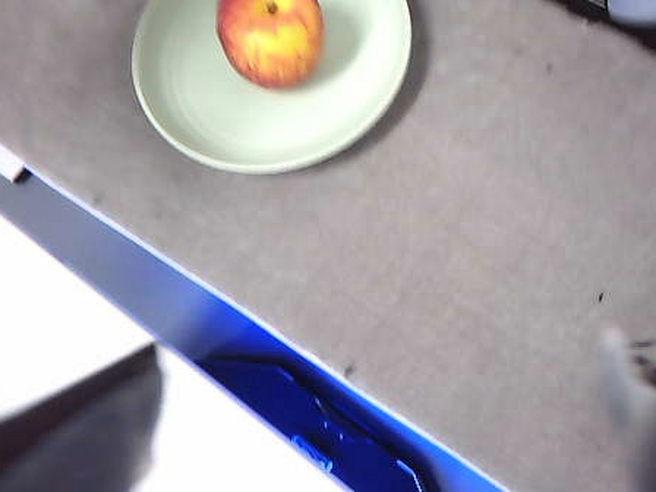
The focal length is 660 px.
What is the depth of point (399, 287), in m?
0.427
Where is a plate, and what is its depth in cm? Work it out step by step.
Location: (334, 46)
Endpoints: (132, 47), (410, 47)
Span in pixels = 410 − 132 = 278 px
True span ≈ 19.8 cm
Distance = focal length × true span ÷ span in pixels = 660 × 19.8 ÷ 278 = 47.0 cm
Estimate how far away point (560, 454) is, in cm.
38.7
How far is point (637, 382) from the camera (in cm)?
11.7
